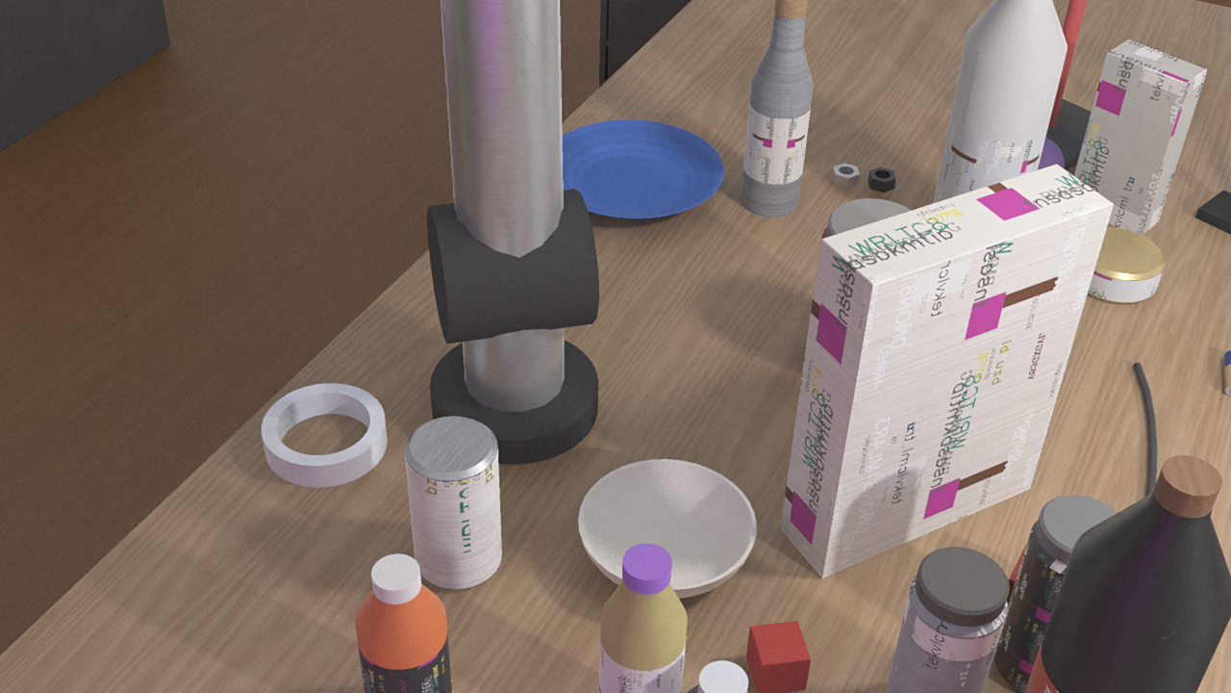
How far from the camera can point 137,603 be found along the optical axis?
1057 millimetres

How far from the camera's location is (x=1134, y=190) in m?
1.431

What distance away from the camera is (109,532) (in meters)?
2.025

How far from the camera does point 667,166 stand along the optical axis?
1.526 m

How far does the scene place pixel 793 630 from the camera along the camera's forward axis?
3.304 feet

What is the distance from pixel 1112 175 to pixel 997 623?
0.691m

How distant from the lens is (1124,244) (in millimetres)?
1381

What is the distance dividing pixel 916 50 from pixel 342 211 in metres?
1.260

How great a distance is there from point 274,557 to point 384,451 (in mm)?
136

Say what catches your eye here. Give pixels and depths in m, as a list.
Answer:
- box (1138, 131): 1.399 m
- nut (845, 175): 1.504 m

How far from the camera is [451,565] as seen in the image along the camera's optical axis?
1052mm

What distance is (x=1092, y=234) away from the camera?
3.284 ft

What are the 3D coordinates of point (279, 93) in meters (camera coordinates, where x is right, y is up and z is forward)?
(-0.698, 0.525, 2.980)

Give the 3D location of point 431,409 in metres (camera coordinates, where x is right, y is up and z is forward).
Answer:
(-0.158, -0.054, 1.228)

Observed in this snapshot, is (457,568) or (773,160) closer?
(457,568)

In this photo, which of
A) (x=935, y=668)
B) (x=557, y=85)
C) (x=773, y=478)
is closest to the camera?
(x=935, y=668)

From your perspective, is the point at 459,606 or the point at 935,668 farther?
the point at 459,606

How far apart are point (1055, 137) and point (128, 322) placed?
154.0 cm
